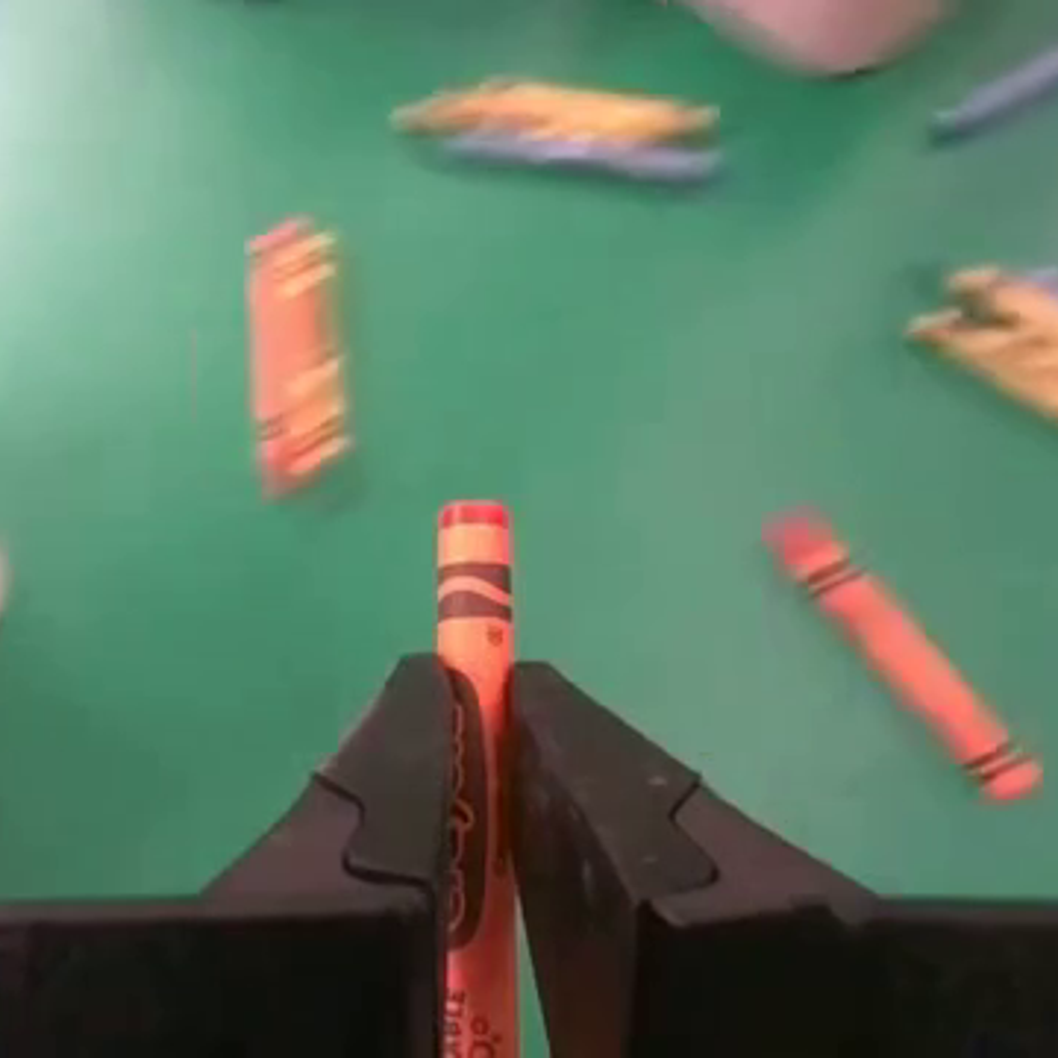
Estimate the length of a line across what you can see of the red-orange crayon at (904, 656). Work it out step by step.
True size ~ 9.4 cm
Edge pixels: (781, 519), (1027, 792)
Apparent size = sqrt((1027 - 781)**2 + (792 - 519)**2) = 367 px
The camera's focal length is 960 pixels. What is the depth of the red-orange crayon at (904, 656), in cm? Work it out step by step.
Distance from the camera = focal length * true size / apparent size = 960 * 9.4 / 367 = 24.6 cm
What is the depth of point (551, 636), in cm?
26.9
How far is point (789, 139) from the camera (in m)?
0.313
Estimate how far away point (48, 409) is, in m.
0.303
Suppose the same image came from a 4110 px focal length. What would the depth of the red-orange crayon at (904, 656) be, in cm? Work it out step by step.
Distance from the camera = focal length * true size / apparent size = 4110 * 9.4 / 367 = 105.3 cm
